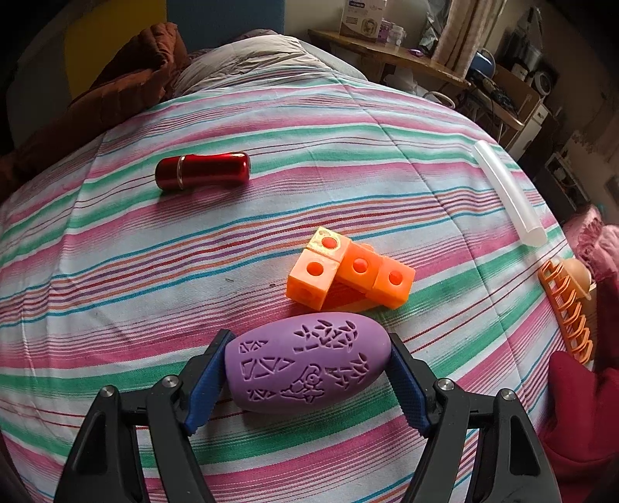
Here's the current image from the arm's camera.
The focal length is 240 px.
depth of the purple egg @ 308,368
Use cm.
8.6 cm or so.
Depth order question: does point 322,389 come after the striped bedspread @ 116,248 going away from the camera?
No
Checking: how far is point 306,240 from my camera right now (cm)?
It's about 14.6 cm away.
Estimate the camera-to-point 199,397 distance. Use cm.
Looks like 6.9 cm.
